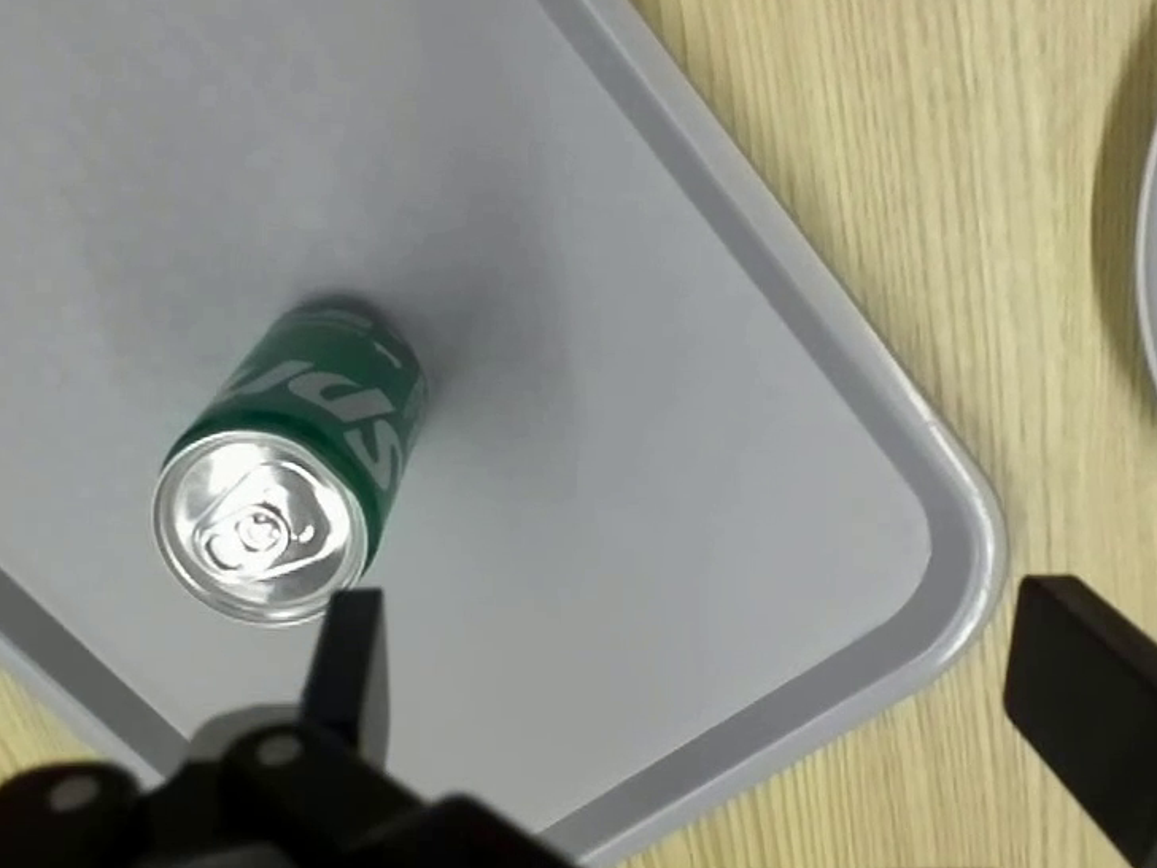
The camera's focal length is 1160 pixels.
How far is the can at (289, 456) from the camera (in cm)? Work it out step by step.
Physical span ≈ 5.3 cm
Edge pixels: (216, 397), (382, 533)
Span in the image = √((382 − 216)² + (533 − 397)²) = 215 px
Depth = focal length × physical span / span in the image = 1160 × 5.3 / 215 = 28.6 cm
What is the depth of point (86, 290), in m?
0.370
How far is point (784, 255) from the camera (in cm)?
33.4
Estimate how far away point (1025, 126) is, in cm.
33.0
